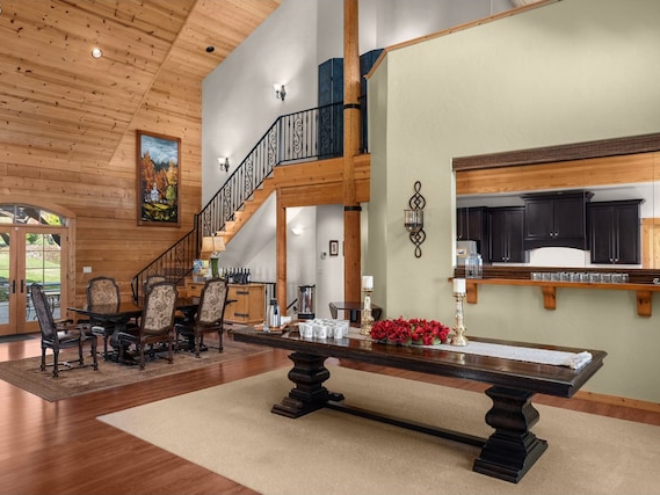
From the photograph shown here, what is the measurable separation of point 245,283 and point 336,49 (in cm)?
516

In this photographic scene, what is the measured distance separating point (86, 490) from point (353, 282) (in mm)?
5018

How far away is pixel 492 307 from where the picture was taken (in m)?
5.54

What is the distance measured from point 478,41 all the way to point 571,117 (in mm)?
1374

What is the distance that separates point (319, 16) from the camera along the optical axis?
1061 cm

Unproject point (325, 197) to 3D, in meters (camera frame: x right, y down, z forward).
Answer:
(-0.08, -0.85, 8.45)

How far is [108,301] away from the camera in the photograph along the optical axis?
7.28 metres

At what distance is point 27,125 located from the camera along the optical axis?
828 cm

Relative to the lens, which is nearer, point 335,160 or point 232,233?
point 335,160

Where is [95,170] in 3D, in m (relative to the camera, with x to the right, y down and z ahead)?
(-4.68, -1.53, 9.86)

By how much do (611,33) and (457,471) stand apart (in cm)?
426

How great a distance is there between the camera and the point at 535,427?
4.18 metres

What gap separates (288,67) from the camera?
10966 millimetres

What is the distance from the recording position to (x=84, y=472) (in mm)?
3240

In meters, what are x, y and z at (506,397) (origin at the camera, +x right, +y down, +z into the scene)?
(1.17, 0.99, 3.33)

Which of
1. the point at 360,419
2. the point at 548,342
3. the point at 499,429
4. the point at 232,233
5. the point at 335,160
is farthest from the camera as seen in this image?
the point at 232,233

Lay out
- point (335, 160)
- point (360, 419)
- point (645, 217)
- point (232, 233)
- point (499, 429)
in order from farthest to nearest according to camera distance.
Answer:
point (232, 233), point (335, 160), point (645, 217), point (360, 419), point (499, 429)

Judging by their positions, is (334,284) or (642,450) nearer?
(642,450)

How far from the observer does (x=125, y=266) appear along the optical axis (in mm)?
10383

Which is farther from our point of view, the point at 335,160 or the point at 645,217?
the point at 335,160

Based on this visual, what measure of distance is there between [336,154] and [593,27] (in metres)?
5.34

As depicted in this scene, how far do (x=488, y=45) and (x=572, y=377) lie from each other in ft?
12.8

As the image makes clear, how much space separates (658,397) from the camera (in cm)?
464
